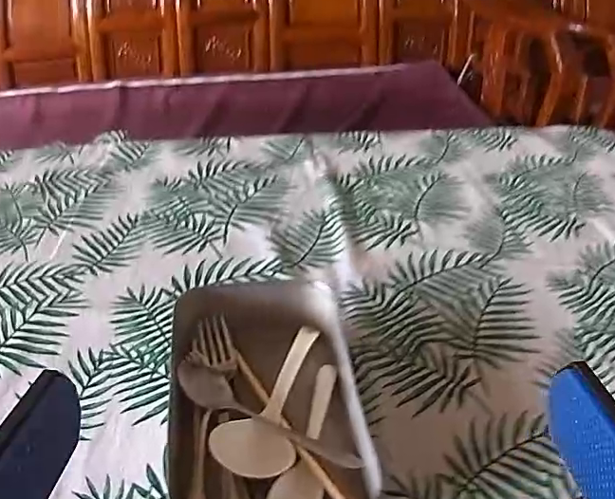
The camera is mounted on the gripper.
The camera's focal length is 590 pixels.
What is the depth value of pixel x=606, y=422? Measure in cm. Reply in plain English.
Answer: In this image, the depth of pixel x=606, y=422 is roughly 9.4cm.
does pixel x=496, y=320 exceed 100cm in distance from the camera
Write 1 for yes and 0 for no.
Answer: 0
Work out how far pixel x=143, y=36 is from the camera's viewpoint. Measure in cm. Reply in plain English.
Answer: The z-distance from the camera to pixel x=143, y=36 is 129.4cm.
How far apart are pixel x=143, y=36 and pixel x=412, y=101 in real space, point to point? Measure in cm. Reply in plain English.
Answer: The Euclidean distance from pixel x=143, y=36 to pixel x=412, y=101 measures 65.7cm.
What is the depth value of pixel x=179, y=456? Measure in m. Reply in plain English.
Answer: Pixel x=179, y=456 sits 0.349m from the camera.
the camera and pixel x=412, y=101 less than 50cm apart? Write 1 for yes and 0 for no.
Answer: 0
